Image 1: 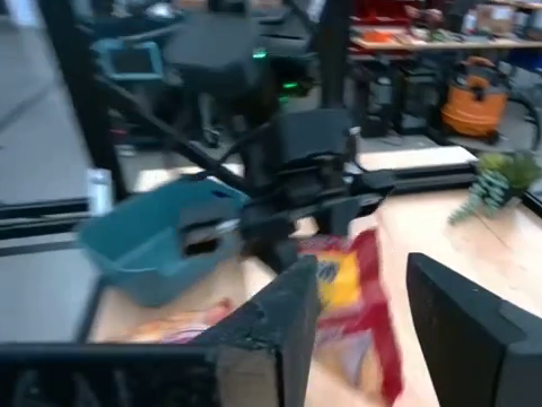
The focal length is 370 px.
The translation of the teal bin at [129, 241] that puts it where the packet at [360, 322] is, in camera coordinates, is 306 mm to the right, 21 mm down and 300 mm back.
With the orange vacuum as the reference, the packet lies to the left in the picture.
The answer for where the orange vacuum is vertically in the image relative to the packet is up.
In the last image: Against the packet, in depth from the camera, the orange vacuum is farther.
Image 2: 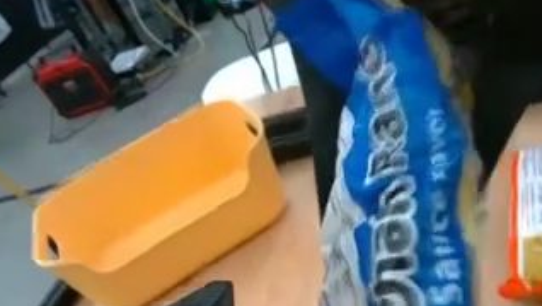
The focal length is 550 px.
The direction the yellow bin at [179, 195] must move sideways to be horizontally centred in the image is right.
